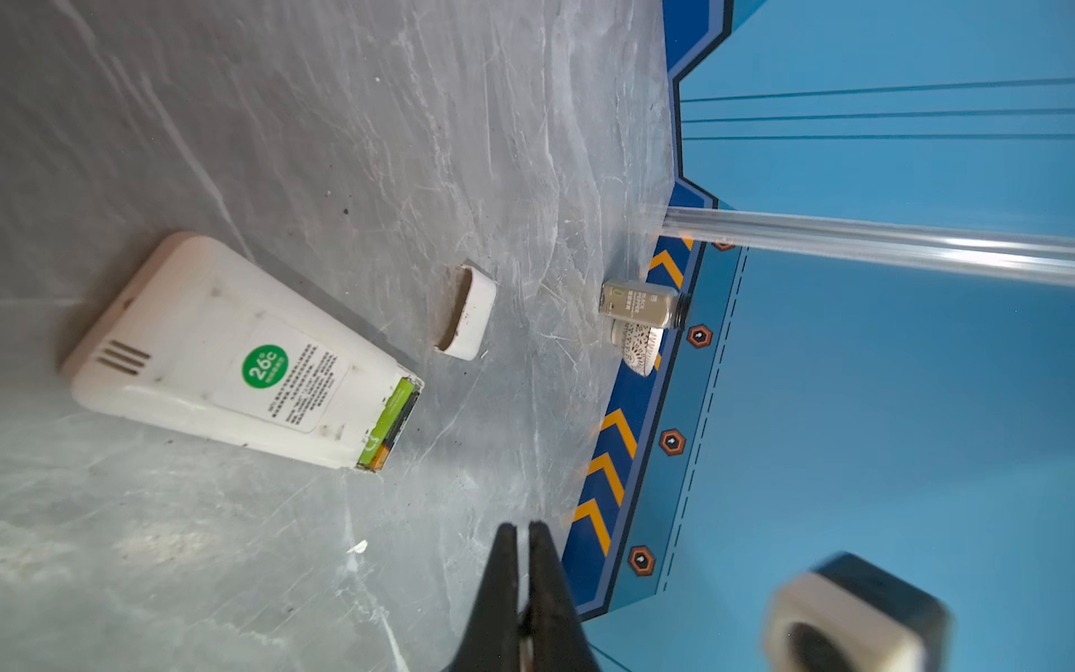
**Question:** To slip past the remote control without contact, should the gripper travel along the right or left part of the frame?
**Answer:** right

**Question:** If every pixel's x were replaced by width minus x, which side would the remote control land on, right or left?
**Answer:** right

